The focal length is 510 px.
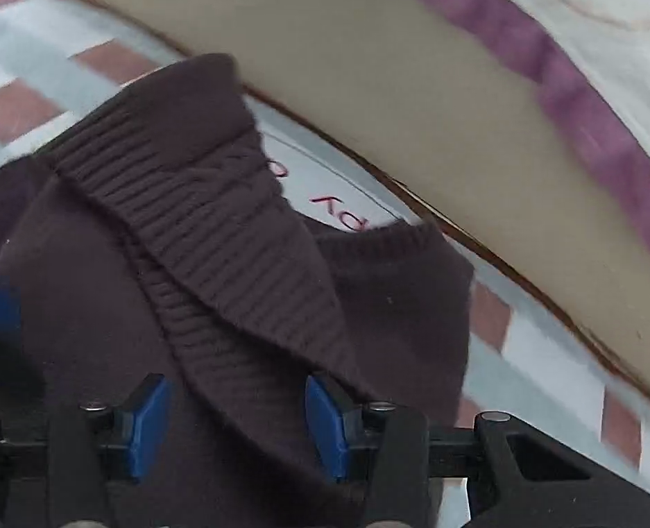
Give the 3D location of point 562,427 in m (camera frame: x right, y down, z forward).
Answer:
(0.215, 0.142, 0.408)

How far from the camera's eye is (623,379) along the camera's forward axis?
1.598 ft

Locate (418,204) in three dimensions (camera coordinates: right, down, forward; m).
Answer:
(0.090, -0.056, 0.485)

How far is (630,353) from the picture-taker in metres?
0.466

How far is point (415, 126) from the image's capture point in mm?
442

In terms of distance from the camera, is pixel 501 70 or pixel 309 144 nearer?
pixel 501 70

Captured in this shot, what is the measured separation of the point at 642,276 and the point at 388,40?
0.311 metres

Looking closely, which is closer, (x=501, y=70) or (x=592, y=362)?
(x=501, y=70)

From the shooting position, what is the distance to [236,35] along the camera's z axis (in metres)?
0.456

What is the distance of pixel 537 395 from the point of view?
1.372 ft

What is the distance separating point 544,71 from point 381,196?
0.192 m

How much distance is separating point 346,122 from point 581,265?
258 millimetres

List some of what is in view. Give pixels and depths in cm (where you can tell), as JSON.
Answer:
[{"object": "dark brown knitted sweater", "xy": [243, 288]}, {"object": "checked mat", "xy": [21, 66], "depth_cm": 38.3}]

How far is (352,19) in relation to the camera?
1.325ft

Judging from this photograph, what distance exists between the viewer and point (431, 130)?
1.434 feet

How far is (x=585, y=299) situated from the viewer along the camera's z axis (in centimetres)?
46.0

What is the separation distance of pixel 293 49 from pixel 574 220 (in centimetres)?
29.6

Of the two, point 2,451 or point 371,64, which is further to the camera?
point 371,64
